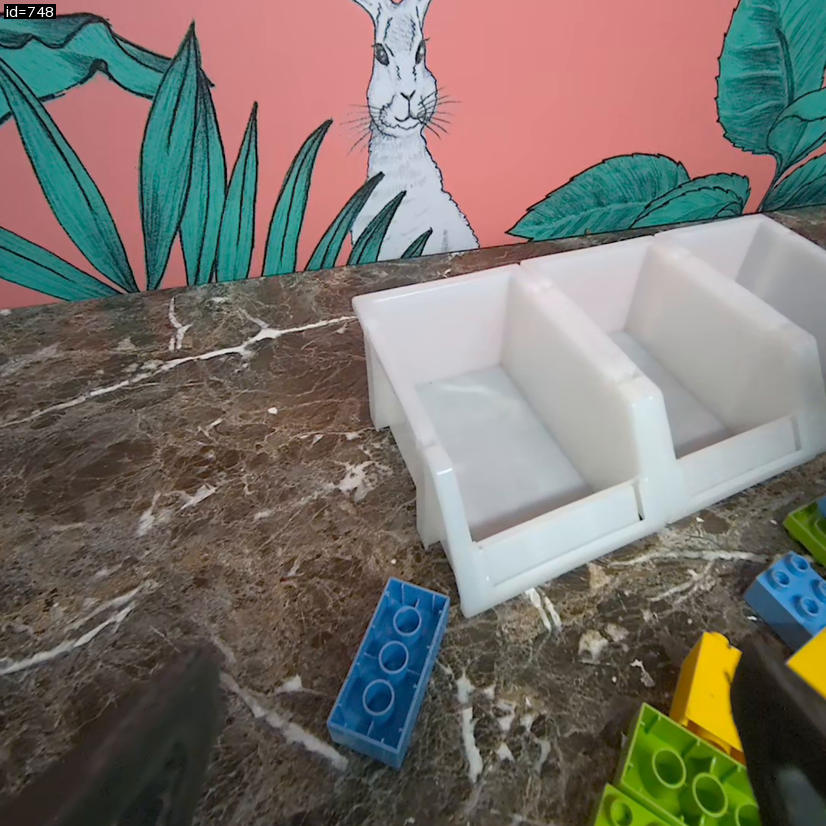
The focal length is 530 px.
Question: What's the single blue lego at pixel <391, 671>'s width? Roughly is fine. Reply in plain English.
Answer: The single blue lego at pixel <391, 671> measures 4cm across.

